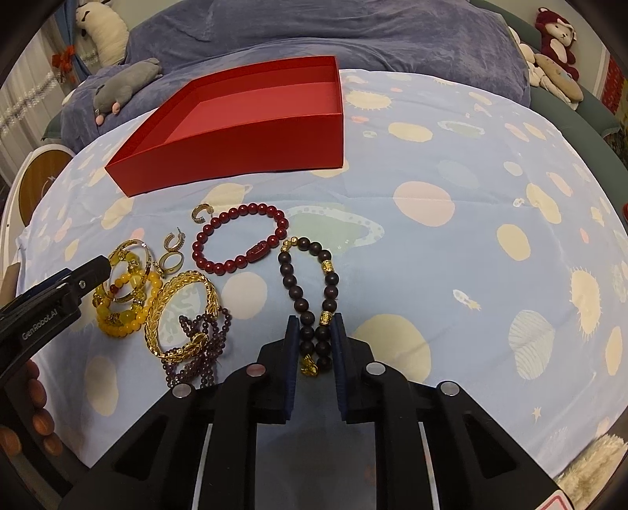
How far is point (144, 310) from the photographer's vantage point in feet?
0.440

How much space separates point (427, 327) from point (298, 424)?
0.084 metres

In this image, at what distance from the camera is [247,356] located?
4.77 inches

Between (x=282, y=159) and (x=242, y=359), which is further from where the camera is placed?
(x=282, y=159)

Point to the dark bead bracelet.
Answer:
[310, 290]

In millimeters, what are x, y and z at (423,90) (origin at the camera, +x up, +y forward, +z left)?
(273, 282, -170)

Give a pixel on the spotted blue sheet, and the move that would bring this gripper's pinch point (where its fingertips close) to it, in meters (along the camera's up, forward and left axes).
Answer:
[451,243], offset (0.051, 0.015, -0.090)

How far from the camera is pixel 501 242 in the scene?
141mm

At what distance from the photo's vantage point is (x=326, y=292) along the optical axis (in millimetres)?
133

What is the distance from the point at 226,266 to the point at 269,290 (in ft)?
0.108

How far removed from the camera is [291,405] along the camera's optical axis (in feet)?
0.226

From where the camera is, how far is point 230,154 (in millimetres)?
173

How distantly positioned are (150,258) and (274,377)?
14.4 centimetres

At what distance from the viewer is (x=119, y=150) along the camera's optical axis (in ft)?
0.596

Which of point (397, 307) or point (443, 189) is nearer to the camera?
point (397, 307)

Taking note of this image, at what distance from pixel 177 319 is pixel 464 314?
0.174 m

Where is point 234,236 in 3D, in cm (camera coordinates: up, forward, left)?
(2.0, 16.3, 5.6)

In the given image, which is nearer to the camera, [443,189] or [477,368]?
[477,368]

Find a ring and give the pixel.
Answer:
(172, 262)

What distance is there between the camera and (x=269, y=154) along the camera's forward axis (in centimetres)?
17.5
